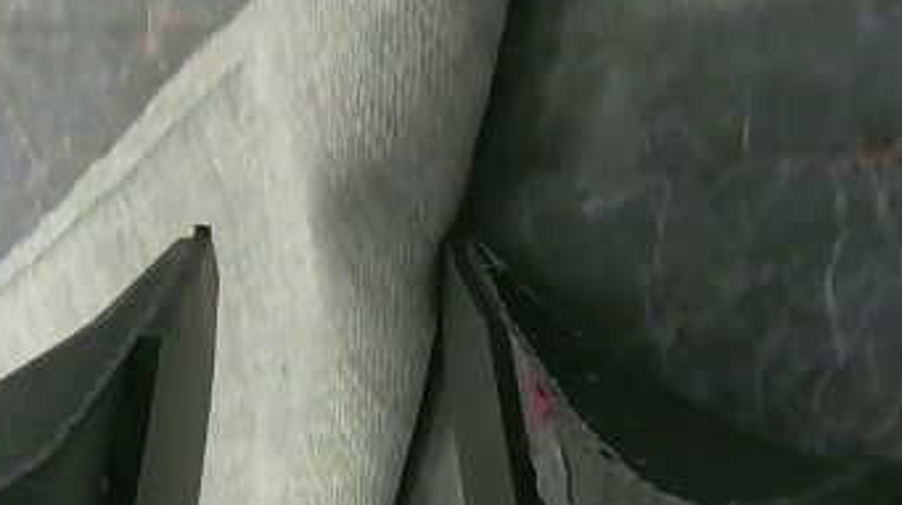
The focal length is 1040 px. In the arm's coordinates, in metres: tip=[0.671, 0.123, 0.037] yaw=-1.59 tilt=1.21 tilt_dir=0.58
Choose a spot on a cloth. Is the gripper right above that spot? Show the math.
Cloth: pixel (316, 130)
Spot straight below the gripper: (352, 261)
Gap right in the image: about 0.000 m
Gap up in the image: about 0.019 m
Image right, in the arm's axes = (cos(yaw), sin(yaw)) = (cos(-1.59), sin(-1.59)) = (-0.019, -1.000)
Image up, in the arm's axes = (-sin(yaw), cos(yaw)) = (1.000, -0.019)
Move = gap right * image right + gap up * image up = 0.000 * (-0.019, -1.000) + 0.019 * (1.000, -0.019) = (0.019, 0.000) m
New position = tip + move = (0.671, 0.123) + (0.019, 0.000) = (0.690, 0.123) m
Length of the move = sqrt(0.019^2 + 0.000^2) = 0.019 m
Lined up (within 0.02 m)? 0.019 < 0.02, so yes
